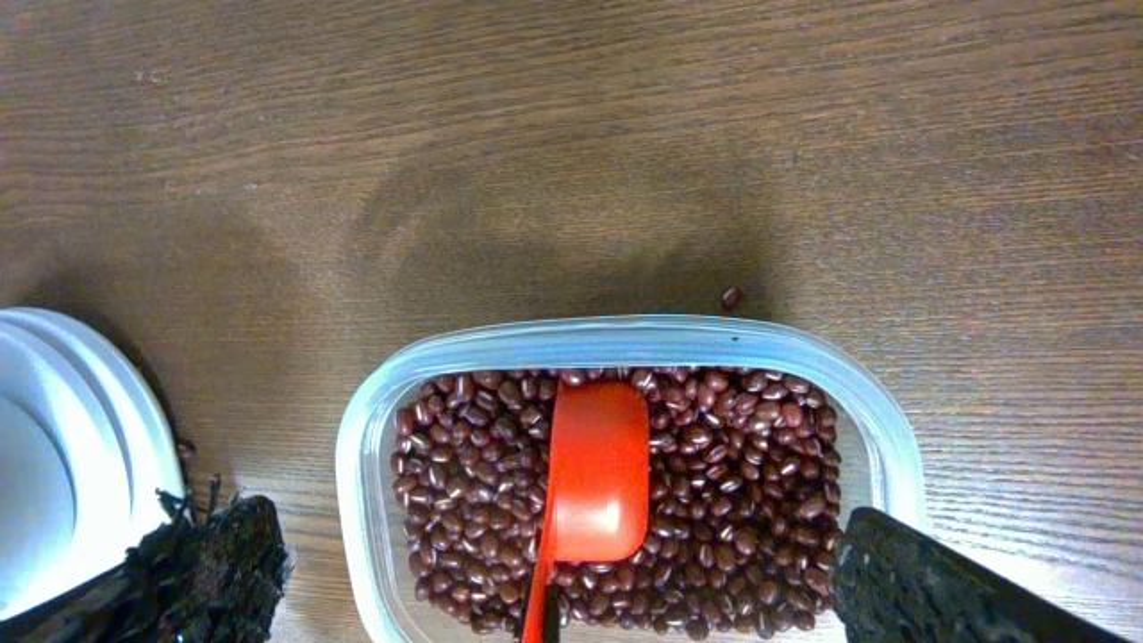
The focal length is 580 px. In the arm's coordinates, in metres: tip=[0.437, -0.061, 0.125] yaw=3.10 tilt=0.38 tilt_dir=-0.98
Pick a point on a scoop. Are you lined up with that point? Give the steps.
Scoop: at (600, 425)
Where the gripper would land: (626, 412)
Gap right in the picture ≈ -0.007 m
Gap up in the picture ≈ -0.002 m
Picture right, in the arm's axes = (cos(yaw), sin(yaw)) = (cos(3.10), sin(3.10)) = (-0.999, 0.042)
Picture up, in the arm's axes = (-sin(yaw), cos(yaw)) = (-0.042, -0.999)
Move = gap right × picture right + gap up × picture up = -0.007 × (-0.999, 0.042) + (-0.002) × (-0.042, -0.999) = (0.007, 0.002) m
New position = tip + move = (0.437, -0.061) + (0.007, 0.002) = (0.444, -0.059) m
Distance to move = √(0.007² + 0.002²) = 0.007 m
Lined up (within 0.02 m)? 0.007 < 0.02, so yes
